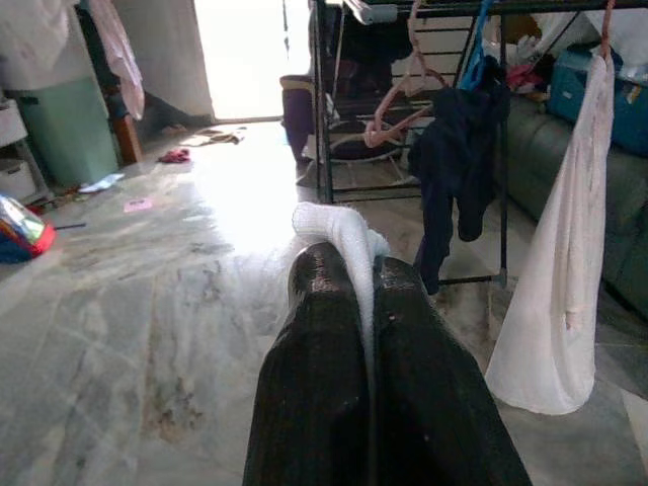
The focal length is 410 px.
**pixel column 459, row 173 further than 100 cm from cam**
nope

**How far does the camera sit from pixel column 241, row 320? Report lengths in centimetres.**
122.7 cm

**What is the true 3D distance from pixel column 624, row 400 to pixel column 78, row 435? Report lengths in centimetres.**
125.9 cm

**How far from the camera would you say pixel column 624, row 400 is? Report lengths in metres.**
0.965 m

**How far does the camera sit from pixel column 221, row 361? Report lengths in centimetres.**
108.9 cm

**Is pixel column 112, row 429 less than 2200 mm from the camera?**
yep

